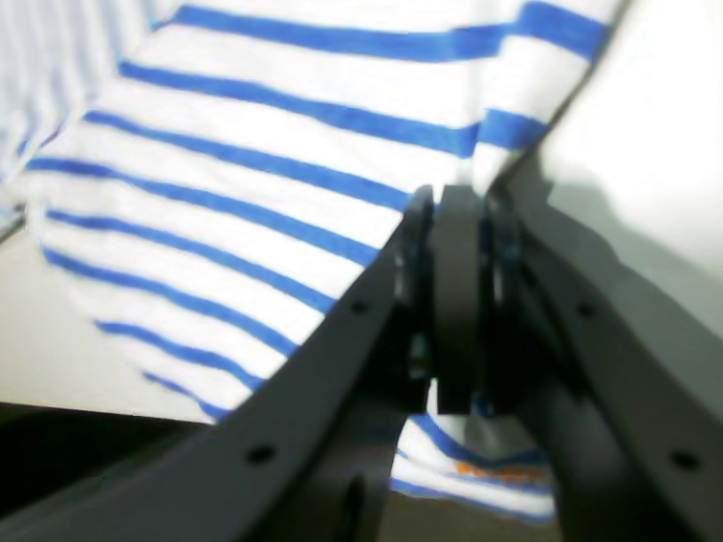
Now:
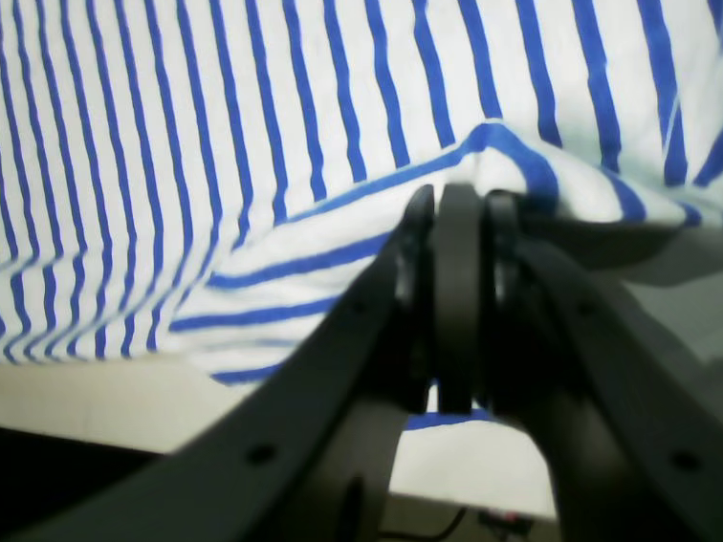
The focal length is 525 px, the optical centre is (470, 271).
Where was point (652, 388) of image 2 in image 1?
on the gripper
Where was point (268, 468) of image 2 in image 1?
on the gripper
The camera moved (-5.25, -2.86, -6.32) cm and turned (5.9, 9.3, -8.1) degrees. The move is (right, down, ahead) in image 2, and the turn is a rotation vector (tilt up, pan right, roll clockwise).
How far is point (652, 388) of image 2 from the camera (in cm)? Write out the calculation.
Match in image 1: it moves with the camera, so can't triangulate
Depth ~ 6.8 cm
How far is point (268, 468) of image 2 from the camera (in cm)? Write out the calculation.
Match in image 1: it moves with the camera, so can't triangulate
Depth ~ 5.6 cm
